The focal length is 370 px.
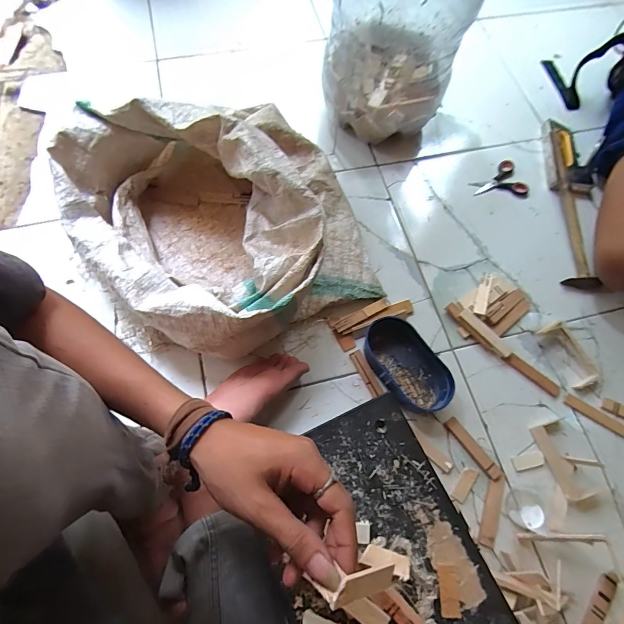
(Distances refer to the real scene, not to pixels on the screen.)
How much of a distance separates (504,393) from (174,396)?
19.76 inches

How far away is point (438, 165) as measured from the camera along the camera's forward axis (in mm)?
747

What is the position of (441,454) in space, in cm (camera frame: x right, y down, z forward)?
(18.9, 20.8, 54.3)

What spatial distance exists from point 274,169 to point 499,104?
2.021 feet

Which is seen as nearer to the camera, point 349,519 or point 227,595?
point 349,519

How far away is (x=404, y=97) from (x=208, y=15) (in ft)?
1.933

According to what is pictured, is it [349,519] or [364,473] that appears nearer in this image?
[349,519]

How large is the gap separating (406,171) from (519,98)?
13.59 inches

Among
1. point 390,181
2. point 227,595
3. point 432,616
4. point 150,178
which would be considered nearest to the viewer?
point 432,616

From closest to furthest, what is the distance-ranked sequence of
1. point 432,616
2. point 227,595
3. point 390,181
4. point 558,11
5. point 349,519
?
point 349,519 < point 432,616 < point 227,595 < point 390,181 < point 558,11

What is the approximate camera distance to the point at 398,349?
60.5 centimetres

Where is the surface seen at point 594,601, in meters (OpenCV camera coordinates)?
(0.364, 0.373, 0.480)

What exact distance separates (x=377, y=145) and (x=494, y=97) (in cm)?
32.0

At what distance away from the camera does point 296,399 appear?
0.570 m

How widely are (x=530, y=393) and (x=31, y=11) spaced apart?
50.52 inches

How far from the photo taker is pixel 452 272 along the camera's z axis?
0.667 meters

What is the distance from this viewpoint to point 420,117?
693mm

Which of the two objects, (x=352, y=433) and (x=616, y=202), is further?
(x=616, y=202)

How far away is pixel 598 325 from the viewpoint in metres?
0.635

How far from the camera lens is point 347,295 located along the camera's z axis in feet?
2.010

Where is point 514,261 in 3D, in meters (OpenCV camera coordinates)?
(0.371, -0.093, 0.683)

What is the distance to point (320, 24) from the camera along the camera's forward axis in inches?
41.28

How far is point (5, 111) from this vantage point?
790mm
